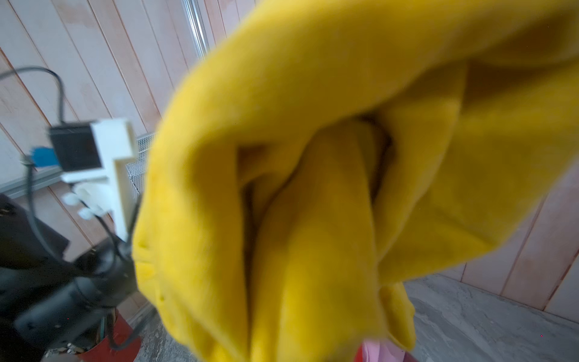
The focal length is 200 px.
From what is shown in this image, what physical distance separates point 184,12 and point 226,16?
0.156 meters

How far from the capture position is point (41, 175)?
0.453 metres

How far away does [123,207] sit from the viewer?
169mm

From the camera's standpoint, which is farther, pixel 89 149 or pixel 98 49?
pixel 98 49

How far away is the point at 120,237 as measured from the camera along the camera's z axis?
17.8cm

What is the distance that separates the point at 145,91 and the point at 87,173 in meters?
0.570

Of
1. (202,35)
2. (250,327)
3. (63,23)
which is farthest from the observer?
(202,35)

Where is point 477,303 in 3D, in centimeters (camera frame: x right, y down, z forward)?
(46.8, 27.3, 46.8)

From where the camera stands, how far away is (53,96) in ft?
1.540

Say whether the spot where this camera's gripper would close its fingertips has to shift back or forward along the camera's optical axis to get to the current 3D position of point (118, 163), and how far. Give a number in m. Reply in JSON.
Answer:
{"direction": "forward", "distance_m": 0.064}

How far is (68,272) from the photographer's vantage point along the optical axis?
170 mm

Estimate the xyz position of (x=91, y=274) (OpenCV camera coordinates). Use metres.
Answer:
(-0.157, 0.077, 0.172)

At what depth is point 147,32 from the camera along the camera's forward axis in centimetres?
58.6

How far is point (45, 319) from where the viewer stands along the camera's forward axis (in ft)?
0.532

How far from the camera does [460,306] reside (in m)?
0.469

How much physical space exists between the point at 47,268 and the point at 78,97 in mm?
529

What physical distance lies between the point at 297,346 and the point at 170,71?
77.4cm

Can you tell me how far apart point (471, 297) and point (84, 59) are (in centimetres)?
108.4

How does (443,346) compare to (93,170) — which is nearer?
(93,170)

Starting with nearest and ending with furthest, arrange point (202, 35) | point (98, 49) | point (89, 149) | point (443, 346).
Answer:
1. point (89, 149)
2. point (443, 346)
3. point (98, 49)
4. point (202, 35)

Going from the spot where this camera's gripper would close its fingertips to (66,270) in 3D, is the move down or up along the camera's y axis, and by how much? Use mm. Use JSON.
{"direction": "down", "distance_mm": 22}

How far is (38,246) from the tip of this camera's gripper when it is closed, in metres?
0.188

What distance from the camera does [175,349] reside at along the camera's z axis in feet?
1.667

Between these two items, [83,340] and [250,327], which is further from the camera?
[83,340]

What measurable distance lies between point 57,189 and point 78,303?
0.491 meters

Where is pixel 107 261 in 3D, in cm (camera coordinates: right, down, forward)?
(-14.6, 6.8, 17.6)

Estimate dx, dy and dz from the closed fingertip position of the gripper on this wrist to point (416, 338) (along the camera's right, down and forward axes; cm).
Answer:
(30.5, 27.2, 34.0)
